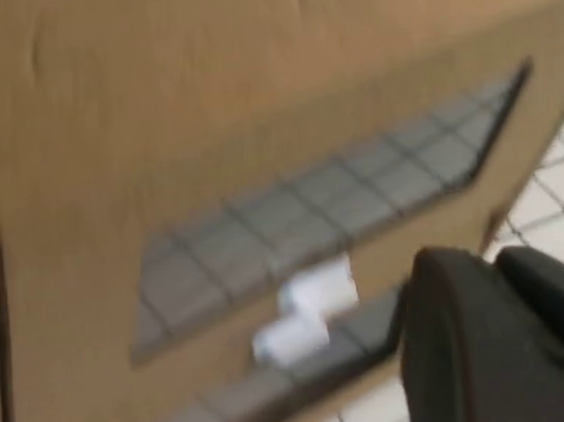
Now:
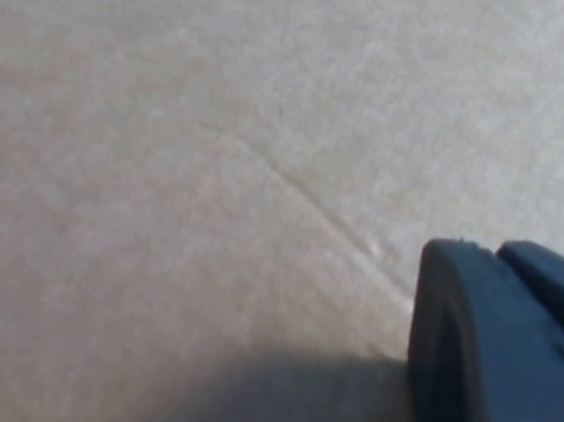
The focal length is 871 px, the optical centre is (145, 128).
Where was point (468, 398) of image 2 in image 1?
on the gripper
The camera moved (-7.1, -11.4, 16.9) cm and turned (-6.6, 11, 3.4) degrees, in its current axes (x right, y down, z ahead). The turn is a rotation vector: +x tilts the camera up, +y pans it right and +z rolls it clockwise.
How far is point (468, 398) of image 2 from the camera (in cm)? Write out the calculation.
Same point in image 1: it moves with the camera, so can't triangulate
Estimated depth ≈ 7.7 cm
